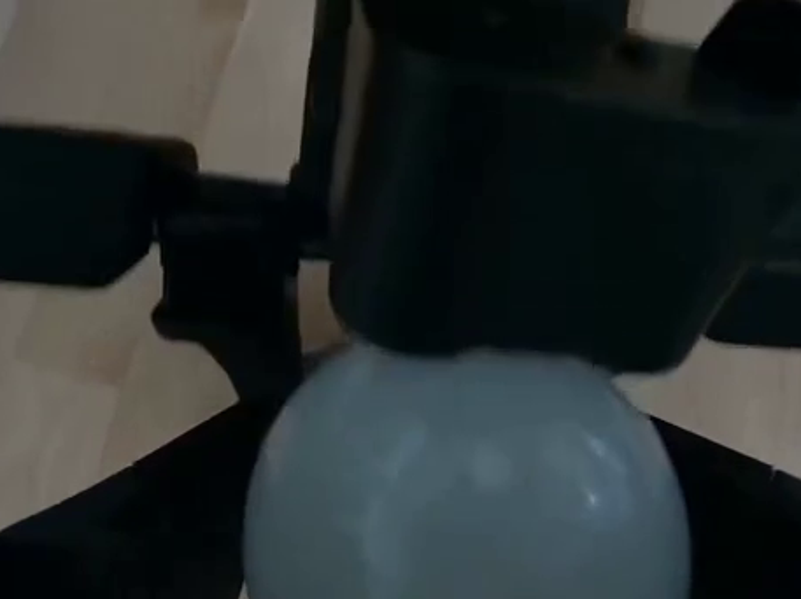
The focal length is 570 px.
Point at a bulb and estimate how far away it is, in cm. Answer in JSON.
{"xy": [465, 507], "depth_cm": 6.4}
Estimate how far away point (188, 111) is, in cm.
23.0
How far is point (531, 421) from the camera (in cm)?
6.5
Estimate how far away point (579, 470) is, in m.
0.065
